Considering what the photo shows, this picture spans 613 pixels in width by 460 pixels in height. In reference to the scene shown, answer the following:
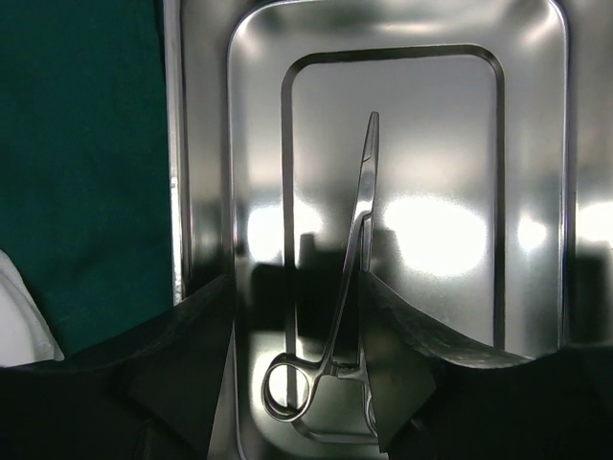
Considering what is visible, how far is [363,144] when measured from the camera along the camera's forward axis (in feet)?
0.529

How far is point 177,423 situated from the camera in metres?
0.083

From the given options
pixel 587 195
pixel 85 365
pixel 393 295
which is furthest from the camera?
pixel 587 195

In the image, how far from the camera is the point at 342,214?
0.163m

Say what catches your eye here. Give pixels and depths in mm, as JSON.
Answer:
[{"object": "steel tray", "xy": [430, 124], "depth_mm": 159}]

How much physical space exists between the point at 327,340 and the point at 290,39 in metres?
0.131

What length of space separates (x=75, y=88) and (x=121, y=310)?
4.04 inches

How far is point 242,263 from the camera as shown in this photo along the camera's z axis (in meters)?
0.168

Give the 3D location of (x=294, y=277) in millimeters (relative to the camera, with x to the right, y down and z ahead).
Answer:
(-6, 20, 166)

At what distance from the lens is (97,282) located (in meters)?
0.174

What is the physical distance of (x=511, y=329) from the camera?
0.160m

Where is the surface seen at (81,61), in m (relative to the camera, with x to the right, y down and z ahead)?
(-0.101, -0.076, 0.167)

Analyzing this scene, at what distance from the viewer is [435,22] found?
15.5 centimetres

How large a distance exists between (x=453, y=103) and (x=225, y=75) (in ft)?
0.321

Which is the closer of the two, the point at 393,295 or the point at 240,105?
the point at 393,295

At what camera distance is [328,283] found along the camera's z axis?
0.165 meters

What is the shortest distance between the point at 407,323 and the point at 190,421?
0.058m

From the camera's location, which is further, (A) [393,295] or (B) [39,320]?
(B) [39,320]
